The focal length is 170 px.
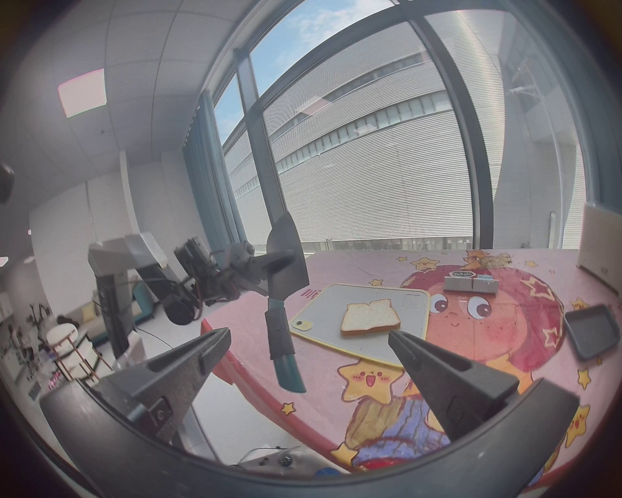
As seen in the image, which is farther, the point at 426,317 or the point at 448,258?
the point at 448,258

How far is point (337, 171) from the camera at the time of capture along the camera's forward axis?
1.051m

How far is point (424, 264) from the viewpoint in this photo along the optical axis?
417 mm

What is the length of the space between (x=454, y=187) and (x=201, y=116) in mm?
2603

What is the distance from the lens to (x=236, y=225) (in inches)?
72.00

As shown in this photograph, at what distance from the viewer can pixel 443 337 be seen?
194 mm

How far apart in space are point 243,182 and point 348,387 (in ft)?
6.666

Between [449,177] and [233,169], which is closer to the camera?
[449,177]

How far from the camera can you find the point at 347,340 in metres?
0.257

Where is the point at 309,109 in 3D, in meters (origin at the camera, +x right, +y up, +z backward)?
(-0.005, 0.980, -0.974)

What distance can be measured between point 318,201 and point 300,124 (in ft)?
1.982

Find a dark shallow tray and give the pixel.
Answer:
(591, 331)

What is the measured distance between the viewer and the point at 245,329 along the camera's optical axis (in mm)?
351

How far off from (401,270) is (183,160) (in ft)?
12.260

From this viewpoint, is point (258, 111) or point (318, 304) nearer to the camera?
point (318, 304)

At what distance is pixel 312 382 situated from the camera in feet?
0.653

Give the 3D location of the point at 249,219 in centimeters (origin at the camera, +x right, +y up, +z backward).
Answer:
(-73.2, 35.7, -197.7)

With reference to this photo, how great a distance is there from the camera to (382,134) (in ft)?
2.535
